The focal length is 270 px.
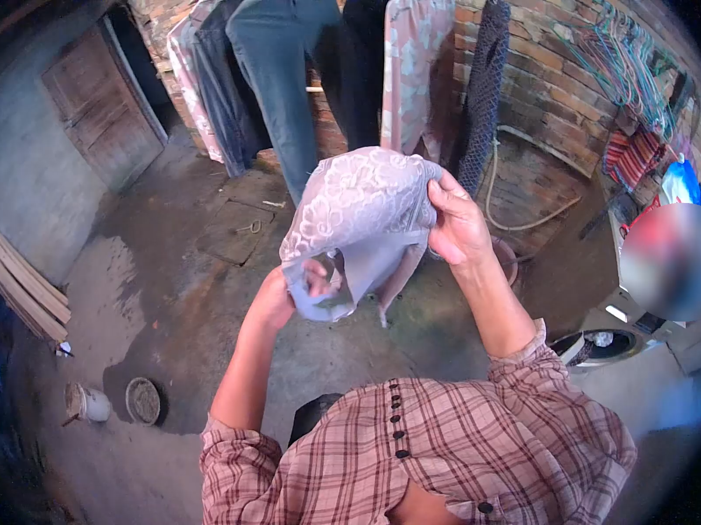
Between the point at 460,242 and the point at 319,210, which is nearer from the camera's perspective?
the point at 319,210

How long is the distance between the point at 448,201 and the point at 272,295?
0.851 feet

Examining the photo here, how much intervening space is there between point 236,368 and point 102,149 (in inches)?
127.47

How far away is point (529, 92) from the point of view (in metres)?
0.715

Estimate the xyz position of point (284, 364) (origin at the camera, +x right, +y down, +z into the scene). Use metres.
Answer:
(-0.379, 0.601, 1.465)

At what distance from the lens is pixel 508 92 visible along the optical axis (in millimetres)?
760

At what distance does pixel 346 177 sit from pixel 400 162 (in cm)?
5.7

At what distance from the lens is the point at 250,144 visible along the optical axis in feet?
3.338

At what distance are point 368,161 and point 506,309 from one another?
262mm

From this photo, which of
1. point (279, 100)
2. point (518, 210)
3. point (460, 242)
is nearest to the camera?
point (460, 242)

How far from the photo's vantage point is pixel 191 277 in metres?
1.772

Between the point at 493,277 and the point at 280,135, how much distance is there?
824mm

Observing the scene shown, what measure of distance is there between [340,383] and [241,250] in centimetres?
114.9

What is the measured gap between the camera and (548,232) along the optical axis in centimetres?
116.0

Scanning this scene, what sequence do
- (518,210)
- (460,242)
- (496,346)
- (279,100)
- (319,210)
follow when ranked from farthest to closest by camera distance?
1. (518,210)
2. (279,100)
3. (496,346)
4. (460,242)
5. (319,210)

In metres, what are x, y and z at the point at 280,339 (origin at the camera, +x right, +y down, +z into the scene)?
(-0.402, 0.450, 1.491)

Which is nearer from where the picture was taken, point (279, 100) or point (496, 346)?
point (496, 346)

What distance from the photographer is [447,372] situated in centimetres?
152.1

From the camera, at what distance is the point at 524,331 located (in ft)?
1.049

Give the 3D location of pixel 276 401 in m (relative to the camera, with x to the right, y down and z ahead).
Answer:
(-0.411, 0.804, 1.354)

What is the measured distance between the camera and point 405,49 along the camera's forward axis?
0.471 meters

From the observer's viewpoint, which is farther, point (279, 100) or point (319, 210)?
point (279, 100)

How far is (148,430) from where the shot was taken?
1.119 meters
